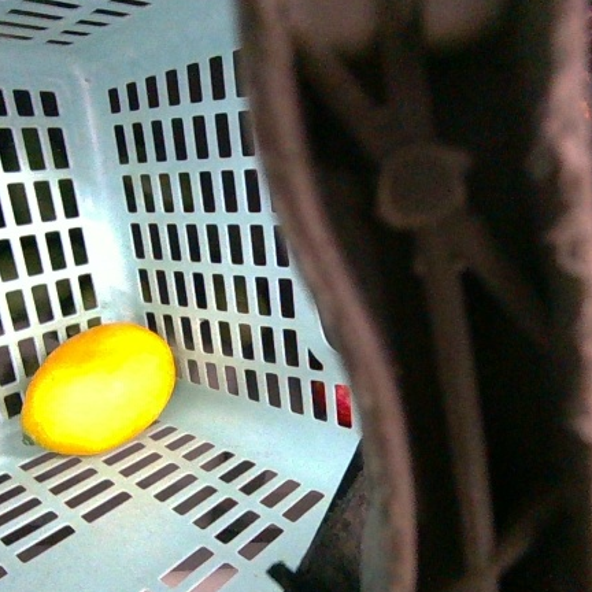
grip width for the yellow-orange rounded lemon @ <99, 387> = 89 mm
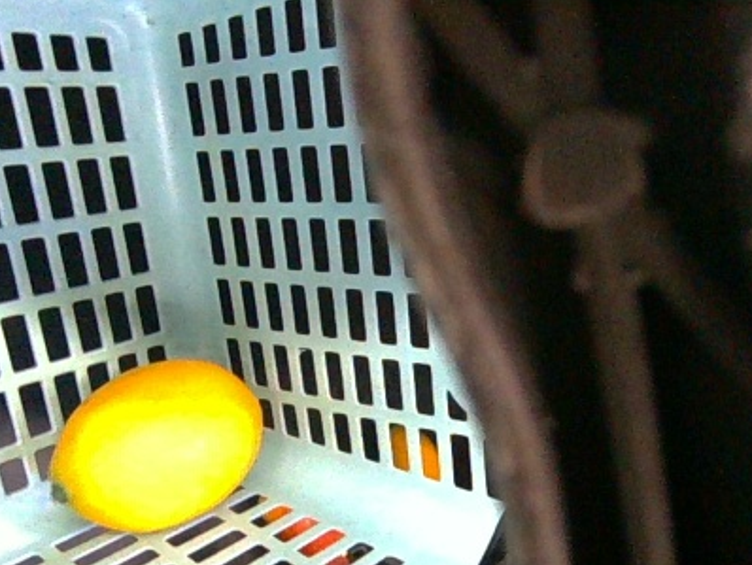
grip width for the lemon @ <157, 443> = 79 mm
